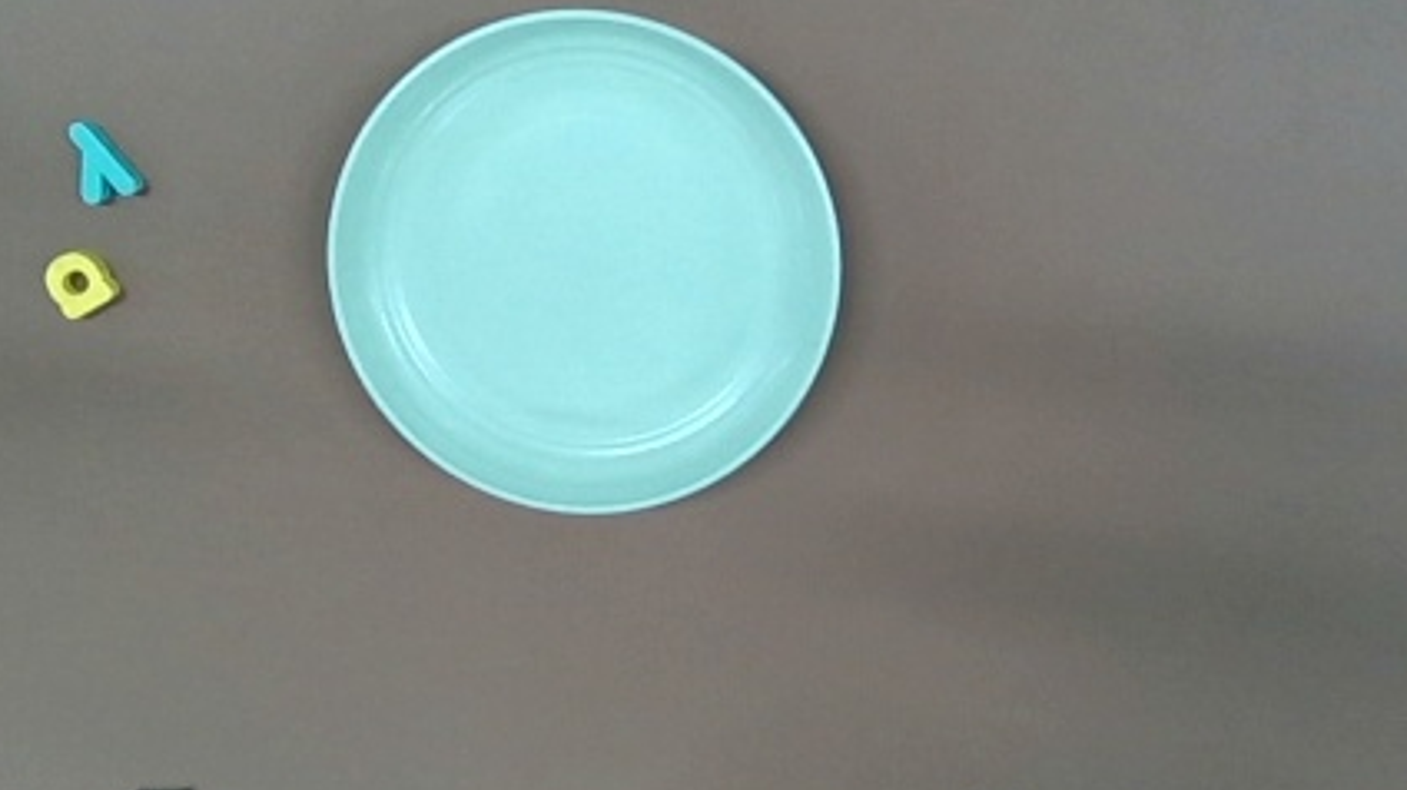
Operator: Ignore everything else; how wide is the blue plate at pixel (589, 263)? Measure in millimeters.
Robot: 198
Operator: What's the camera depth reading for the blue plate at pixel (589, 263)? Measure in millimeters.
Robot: 519
